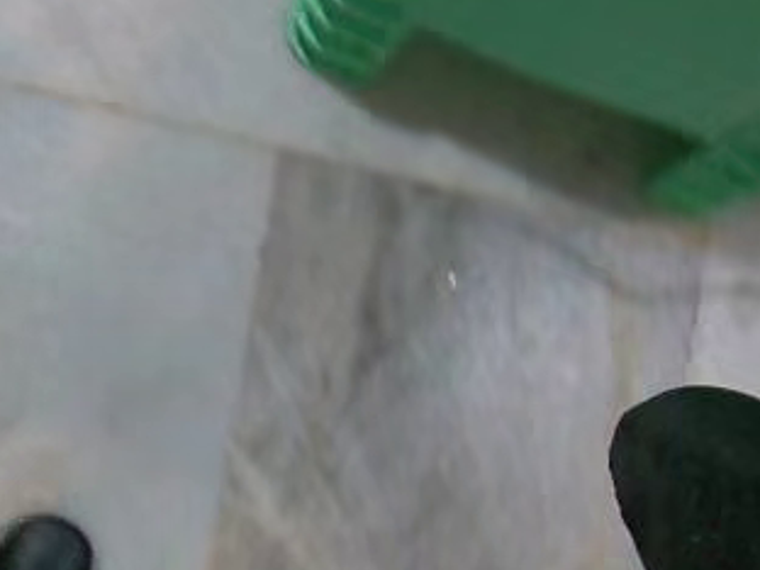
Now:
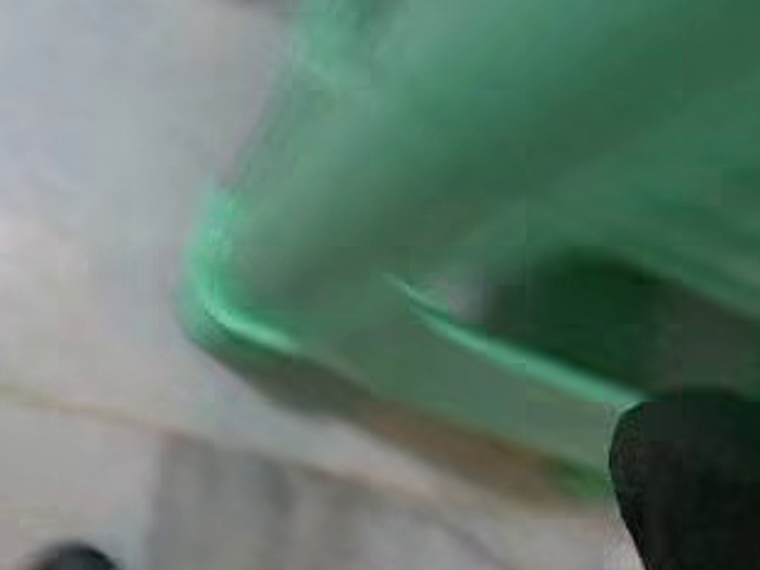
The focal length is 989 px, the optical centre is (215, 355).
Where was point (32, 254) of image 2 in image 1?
out of view
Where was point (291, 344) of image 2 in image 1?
out of view
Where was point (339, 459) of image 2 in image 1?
[445, 174]
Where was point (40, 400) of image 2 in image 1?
[156, 118]
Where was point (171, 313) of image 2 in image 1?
[280, 34]
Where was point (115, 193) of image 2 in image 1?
out of view
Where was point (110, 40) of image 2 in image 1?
out of view
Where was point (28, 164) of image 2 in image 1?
out of view
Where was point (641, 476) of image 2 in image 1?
on the gripper
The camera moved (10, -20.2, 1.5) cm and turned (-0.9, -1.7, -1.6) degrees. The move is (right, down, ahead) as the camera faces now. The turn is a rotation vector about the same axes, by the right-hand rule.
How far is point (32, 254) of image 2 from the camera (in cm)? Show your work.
Match in image 1: out of view, so can't triangulate
Estimated depth ~ 65.5 cm
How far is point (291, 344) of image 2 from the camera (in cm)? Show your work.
Match in image 1: out of view, so can't triangulate
Estimated depth ~ 50.0 cm
